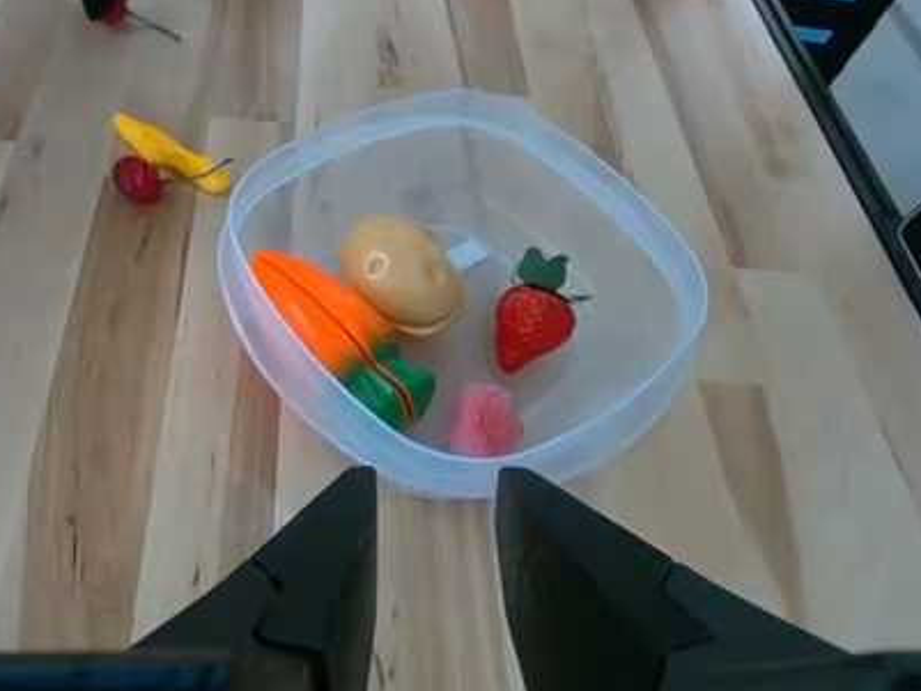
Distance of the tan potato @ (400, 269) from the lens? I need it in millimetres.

284mm

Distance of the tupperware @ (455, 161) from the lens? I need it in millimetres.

367mm

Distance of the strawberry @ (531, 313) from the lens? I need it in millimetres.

290mm

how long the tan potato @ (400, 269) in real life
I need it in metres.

0.054m

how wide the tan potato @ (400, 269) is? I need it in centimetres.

3.7cm

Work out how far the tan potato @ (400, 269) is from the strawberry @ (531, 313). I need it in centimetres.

5.4cm

